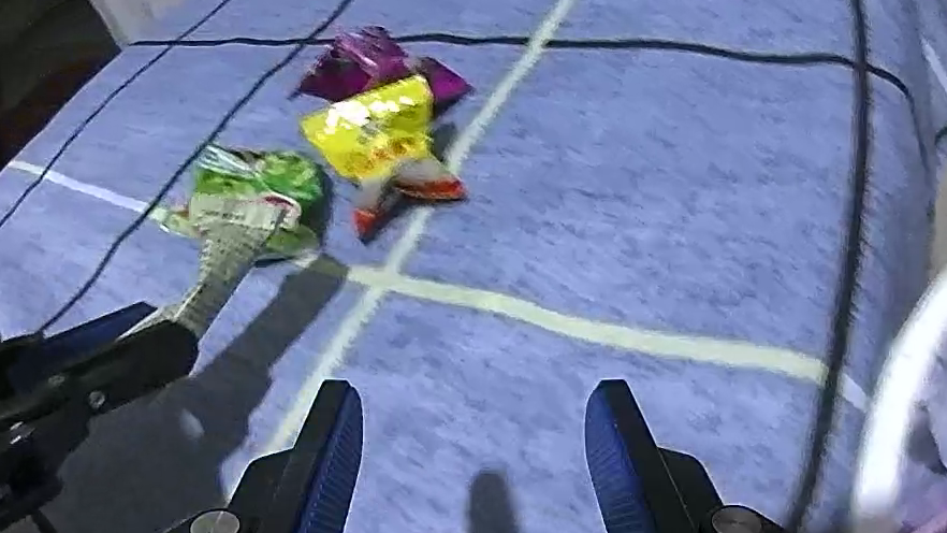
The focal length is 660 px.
Q1. Compute the norm of the vector from the yellow wrapper at (374, 131) to the green packet at (260, 175). Answer in centimetres. Round it. Digits only.
A1. 5

Q2. Could you estimate how far the green packet at (260, 175) is from the camera? Answer in centimetres. Round it. Digits only.
A2. 27

Q3. Any idea how wide the yellow wrapper is? Answer in centimetres. Round it. Digits only.
A3. 5

Q4. What's the depth to the yellow wrapper? Answer in centimetres. Round it. Digits only.
A4. 26

